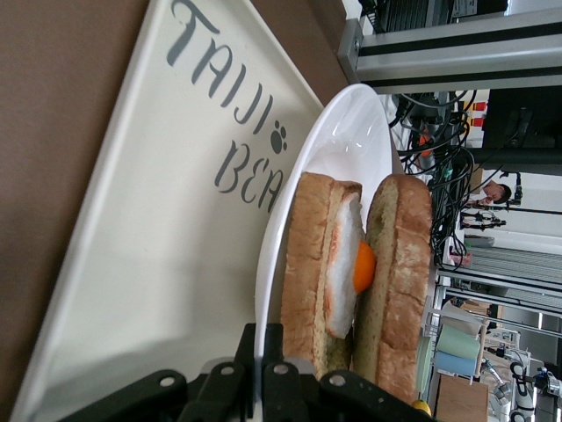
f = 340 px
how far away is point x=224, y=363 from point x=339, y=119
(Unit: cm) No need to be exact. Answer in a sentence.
A straight line from point x=339, y=119 to point x=224, y=363 would be 14 centimeters long.

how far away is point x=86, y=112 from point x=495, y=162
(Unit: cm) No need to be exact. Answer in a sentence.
A straight line from point x=495, y=162 to point x=86, y=112 would be 96 centimeters long.

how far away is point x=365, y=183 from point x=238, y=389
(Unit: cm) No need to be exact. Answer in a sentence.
A straight line from point x=238, y=389 to point x=365, y=183 would be 19 centimeters long.

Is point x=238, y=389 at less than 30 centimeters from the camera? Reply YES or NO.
YES.

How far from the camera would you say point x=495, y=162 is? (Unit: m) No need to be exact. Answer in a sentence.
Looking through the camera, point x=495, y=162 is about 0.85 meters away.

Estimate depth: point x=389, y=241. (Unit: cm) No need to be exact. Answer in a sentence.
Seen from the camera, point x=389, y=241 lies at a depth of 18 centimeters.

